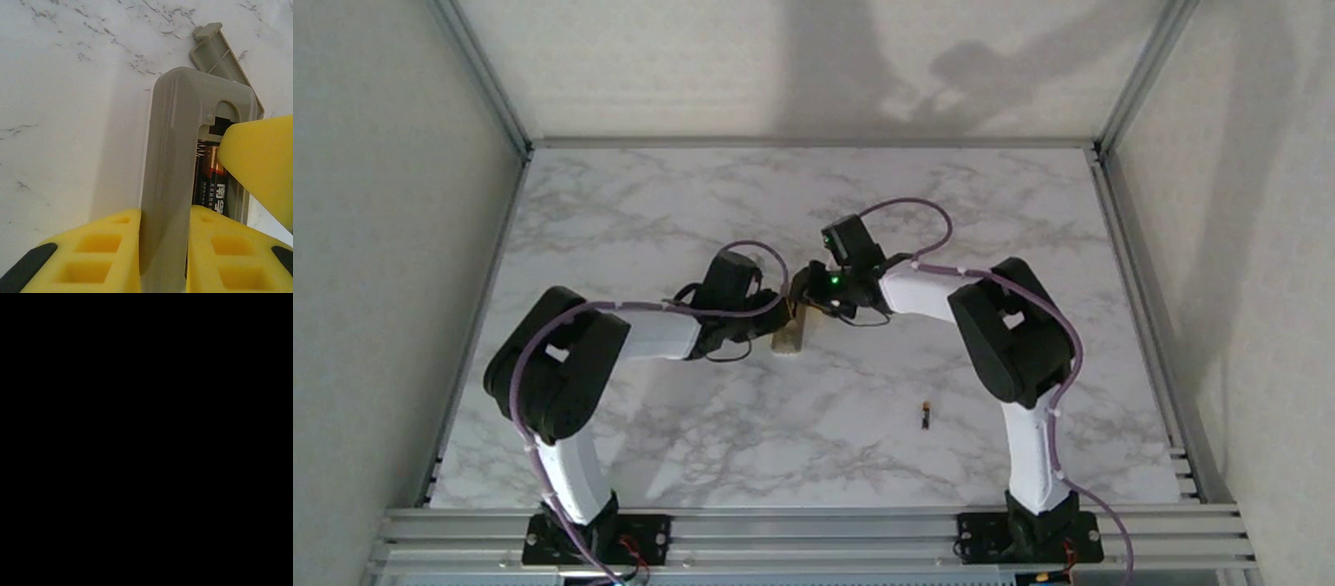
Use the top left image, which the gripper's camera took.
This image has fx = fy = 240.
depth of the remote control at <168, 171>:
85 millimeters.
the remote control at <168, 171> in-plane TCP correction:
Right by 2 millimeters / up by 23 millimeters.
